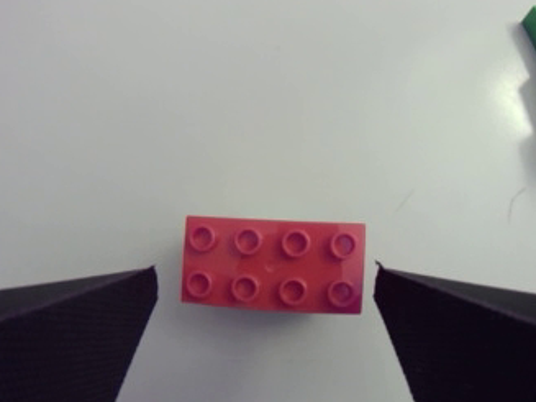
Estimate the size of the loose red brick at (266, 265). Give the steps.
Actual span ≈ 6.3 cm
Edges: (182, 261), (363, 270)
Span in pixels = √((363 - 182)² + (270 - 261)²) = 181 px
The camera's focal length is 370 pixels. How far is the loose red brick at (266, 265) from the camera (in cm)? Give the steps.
Distance = focal length · actual span / span in pixels = 370 · 6.3 / 181 = 12.9 cm
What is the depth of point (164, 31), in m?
0.204
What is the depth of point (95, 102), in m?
0.200
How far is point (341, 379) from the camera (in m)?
0.156
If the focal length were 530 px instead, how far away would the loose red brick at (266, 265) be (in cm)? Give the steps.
Distance = focal length · actual span / span in pixels = 530 · 6.3 / 181 = 18.4 cm
